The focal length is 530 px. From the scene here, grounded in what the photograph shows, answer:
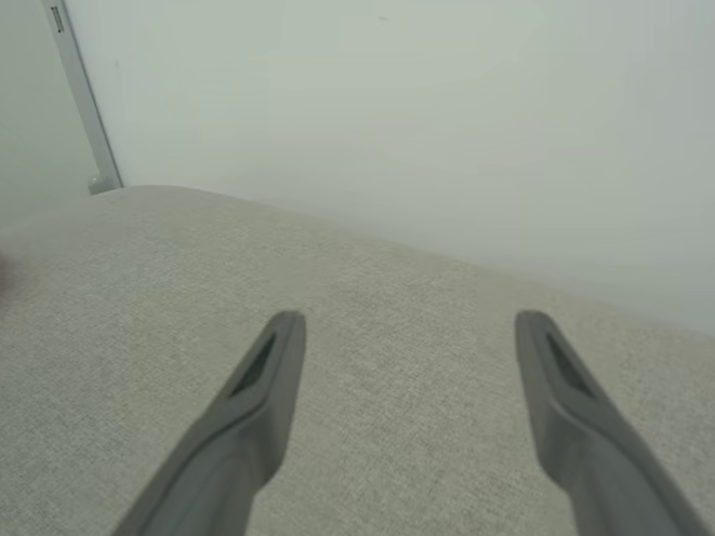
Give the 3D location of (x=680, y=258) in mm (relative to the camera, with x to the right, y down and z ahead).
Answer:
(295, -10, 456)

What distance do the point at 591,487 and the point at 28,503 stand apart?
0.26 metres

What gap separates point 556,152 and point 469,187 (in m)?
0.10

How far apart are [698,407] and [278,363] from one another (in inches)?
10.51

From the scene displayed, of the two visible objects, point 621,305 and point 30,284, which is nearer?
point 30,284

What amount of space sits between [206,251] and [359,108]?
263 millimetres

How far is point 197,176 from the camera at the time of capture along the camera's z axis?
86.5 centimetres

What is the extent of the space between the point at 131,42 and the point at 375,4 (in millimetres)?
450

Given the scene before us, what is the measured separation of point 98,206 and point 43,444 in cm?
35.0

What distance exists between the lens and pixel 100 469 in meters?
0.26

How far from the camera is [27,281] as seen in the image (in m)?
0.43

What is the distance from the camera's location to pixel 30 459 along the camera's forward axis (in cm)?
26.6

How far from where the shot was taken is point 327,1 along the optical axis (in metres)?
0.58

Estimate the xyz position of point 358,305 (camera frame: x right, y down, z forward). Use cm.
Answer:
(0.1, 2.5, 36.5)

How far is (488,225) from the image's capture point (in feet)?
1.87

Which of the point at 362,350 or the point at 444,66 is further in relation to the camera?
the point at 444,66

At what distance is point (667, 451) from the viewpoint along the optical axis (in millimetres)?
237

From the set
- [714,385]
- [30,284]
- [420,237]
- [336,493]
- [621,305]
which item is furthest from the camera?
[420,237]

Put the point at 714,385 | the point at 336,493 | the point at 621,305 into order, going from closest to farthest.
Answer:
the point at 336,493 < the point at 714,385 < the point at 621,305

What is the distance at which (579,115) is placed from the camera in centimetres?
46.4

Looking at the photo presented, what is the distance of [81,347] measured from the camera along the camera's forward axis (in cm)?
34.2

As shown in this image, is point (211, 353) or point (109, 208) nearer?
point (211, 353)

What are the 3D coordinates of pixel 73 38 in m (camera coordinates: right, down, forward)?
(-0.457, -0.371, 0.903)
